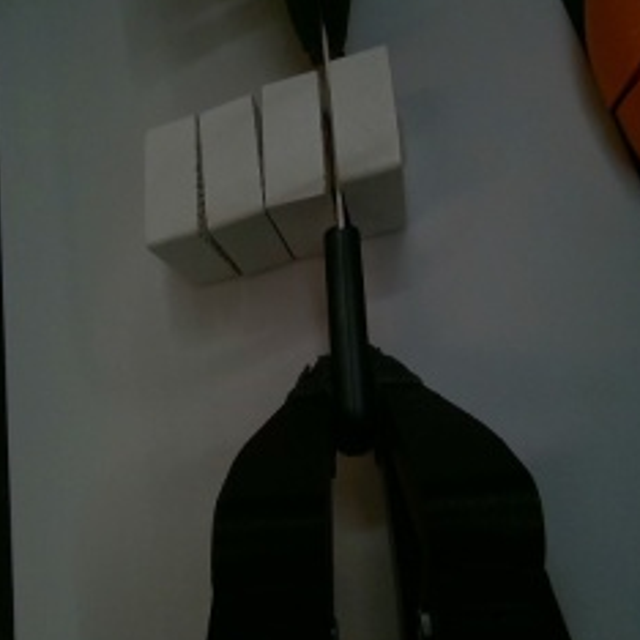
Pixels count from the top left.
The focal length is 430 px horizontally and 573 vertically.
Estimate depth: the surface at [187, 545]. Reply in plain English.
The surface at [187, 545] sits 16.4 cm from the camera.

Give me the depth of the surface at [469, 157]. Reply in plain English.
The surface at [469, 157] appears at a camera distance of 16.4 cm.

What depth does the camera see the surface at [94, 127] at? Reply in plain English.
The z-distance from the camera to the surface at [94, 127] is 21.9 cm.

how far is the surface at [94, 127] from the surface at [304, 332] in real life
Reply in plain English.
The distance of the surface at [304, 332] from the surface at [94, 127] is about 14.2 cm.

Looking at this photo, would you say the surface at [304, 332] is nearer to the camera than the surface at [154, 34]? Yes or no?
yes

